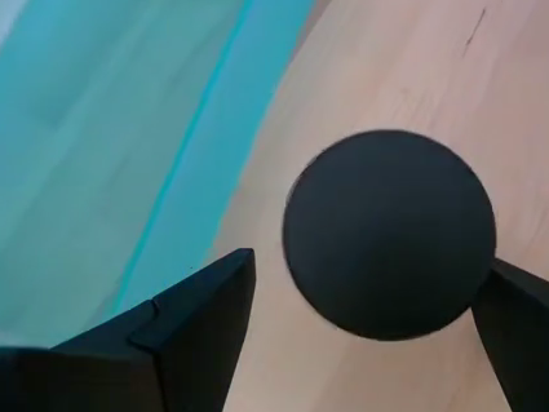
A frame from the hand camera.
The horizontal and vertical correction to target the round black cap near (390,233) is 0cm to the right and 2cm up.
